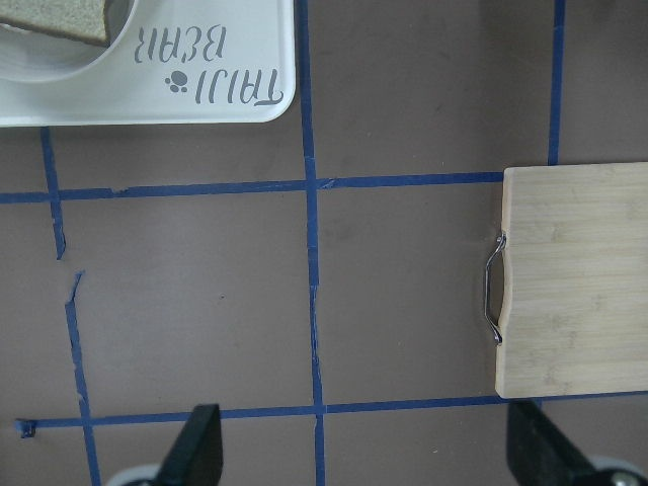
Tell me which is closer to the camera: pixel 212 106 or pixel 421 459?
pixel 212 106

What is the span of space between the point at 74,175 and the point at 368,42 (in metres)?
0.300

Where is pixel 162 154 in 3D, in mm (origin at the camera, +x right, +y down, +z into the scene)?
(-154, -83, 443)

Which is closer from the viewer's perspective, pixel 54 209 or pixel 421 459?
pixel 54 209

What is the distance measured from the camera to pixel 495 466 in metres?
0.520

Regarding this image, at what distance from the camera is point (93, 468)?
50.2cm

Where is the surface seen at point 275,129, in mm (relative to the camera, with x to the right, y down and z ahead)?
(-47, -107, 442)

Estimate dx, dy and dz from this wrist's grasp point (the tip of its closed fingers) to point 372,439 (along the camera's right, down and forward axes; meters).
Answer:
(0.038, 0.155, 0.348)

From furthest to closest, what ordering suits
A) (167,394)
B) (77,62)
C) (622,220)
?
(167,394), (622,220), (77,62)

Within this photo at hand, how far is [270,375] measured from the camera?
490mm

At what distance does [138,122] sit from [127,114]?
1.4cm

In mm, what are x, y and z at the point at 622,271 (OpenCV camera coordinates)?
(292, 28, 463)

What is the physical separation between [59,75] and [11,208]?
133mm

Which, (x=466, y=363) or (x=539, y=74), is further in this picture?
(x=466, y=363)

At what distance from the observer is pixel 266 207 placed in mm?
456

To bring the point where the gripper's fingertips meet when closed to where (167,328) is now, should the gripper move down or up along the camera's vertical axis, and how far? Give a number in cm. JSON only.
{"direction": "down", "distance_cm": 2.9}

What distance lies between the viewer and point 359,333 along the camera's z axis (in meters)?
0.484

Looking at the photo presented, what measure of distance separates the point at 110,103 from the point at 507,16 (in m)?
0.372

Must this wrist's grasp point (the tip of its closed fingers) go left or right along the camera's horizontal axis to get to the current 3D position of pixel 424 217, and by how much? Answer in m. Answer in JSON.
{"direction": "right", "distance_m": 0.085}

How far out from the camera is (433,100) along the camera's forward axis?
44.3 cm

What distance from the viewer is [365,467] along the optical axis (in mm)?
514

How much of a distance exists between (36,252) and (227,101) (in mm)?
235

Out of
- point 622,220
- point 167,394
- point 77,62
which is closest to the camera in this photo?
point 77,62

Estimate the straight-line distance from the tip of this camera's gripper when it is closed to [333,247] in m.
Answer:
0.311

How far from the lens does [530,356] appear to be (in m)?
0.481

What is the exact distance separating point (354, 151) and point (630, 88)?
27.0 cm

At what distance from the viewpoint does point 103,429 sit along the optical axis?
493 millimetres
